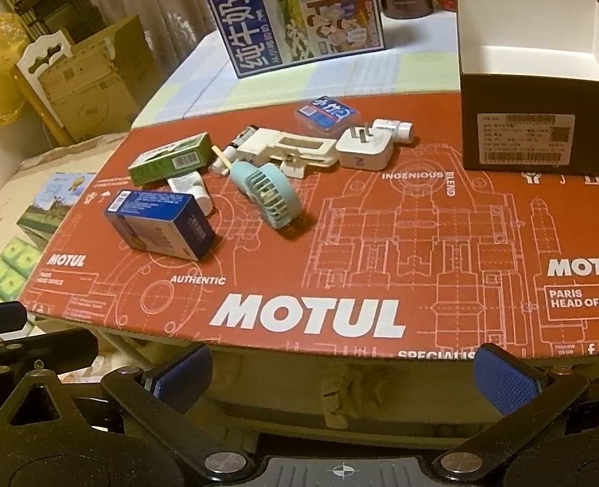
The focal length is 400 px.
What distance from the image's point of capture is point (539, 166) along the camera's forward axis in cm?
36.5

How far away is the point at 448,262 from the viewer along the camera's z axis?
1.109ft

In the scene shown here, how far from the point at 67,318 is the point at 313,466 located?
0.469m

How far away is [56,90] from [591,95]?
1659mm

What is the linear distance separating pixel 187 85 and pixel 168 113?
103mm

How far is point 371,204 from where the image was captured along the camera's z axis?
410mm

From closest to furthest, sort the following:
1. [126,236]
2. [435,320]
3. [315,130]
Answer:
[435,320], [126,236], [315,130]

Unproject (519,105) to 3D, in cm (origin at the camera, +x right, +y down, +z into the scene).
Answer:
(20.2, -13.1, 32.1)

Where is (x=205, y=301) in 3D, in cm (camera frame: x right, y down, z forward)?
(-9.2, 5.6, 38.5)

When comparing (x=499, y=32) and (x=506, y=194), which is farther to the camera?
(x=499, y=32)

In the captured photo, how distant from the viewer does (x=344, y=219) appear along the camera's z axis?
40.5cm

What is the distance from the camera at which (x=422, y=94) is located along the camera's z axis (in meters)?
0.526

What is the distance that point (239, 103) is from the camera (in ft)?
2.100

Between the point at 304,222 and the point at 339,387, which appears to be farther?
the point at 339,387

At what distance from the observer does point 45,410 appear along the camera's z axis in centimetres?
7.1

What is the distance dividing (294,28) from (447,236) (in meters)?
0.472

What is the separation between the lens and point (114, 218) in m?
0.425
